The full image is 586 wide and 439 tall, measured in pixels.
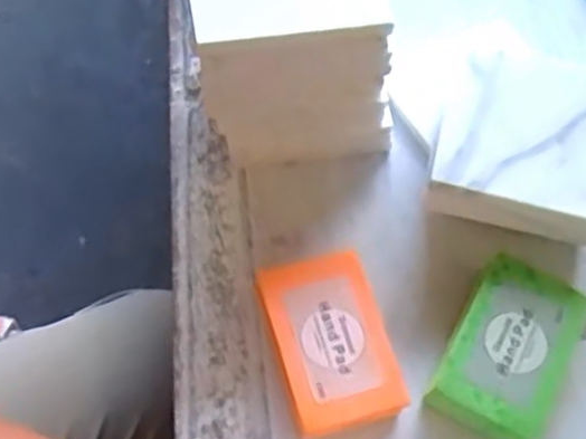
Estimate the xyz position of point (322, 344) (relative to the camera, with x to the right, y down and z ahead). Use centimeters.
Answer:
(1.6, 6.9, 43.1)

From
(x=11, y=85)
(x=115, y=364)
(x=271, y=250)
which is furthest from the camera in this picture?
(x=11, y=85)

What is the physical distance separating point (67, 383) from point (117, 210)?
2.822 feet

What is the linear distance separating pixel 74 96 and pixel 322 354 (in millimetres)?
1242

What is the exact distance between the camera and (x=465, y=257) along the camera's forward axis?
0.483 meters

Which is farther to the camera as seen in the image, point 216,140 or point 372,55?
point 216,140

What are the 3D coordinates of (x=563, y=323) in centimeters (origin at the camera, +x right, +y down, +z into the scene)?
(14.9, 5.8, 44.4)

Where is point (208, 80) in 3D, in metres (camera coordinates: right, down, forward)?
(-0.047, -0.077, 0.442)

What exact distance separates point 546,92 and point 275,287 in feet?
0.645

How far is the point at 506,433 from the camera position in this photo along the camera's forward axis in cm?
42.1

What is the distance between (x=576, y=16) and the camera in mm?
579

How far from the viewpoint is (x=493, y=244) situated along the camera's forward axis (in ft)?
1.581

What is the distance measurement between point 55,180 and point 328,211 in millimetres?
1055

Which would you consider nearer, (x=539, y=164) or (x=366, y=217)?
(x=539, y=164)

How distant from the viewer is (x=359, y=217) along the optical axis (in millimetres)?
509

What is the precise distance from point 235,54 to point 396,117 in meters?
0.131

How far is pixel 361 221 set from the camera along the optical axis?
0.507 meters

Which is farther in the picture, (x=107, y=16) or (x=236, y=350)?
(x=107, y=16)

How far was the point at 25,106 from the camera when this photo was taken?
5.078ft

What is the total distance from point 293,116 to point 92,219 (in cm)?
99.0

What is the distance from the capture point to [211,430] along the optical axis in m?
0.447

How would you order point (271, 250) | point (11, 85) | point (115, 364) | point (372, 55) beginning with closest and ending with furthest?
point (372, 55) < point (271, 250) < point (115, 364) < point (11, 85)

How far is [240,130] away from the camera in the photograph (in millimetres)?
482
